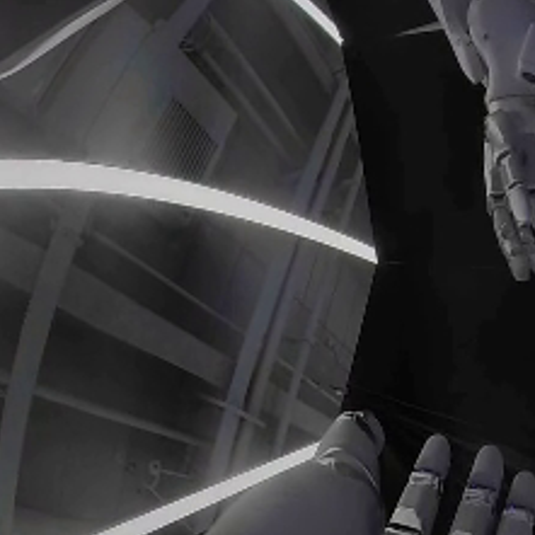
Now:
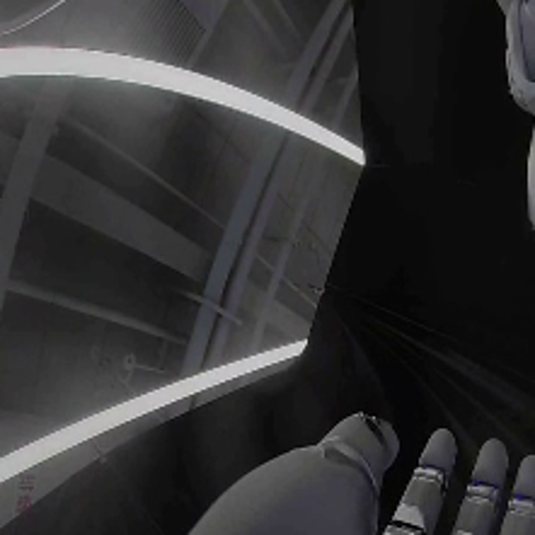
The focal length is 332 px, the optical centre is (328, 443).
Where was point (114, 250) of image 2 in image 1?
[139, 359]
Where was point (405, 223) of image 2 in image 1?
[422, 317]
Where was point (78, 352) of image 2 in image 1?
[104, 458]
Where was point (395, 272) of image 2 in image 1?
[416, 367]
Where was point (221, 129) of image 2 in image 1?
[237, 238]
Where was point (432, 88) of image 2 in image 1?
[436, 179]
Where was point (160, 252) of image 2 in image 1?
[183, 361]
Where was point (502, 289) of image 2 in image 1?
[524, 369]
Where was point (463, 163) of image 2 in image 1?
[473, 249]
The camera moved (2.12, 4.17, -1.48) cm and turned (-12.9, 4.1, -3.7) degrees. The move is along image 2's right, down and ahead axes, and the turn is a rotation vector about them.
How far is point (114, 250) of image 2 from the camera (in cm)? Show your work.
Same point in image 1: (139, 359)
Lens distortion: too large to triangulate
Estimated depth ≈ 180.0 cm
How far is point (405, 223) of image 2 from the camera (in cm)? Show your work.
Same point in image 1: (422, 317)
Lens distortion: too large to triangulate
Estimated depth ≈ 137.8 cm
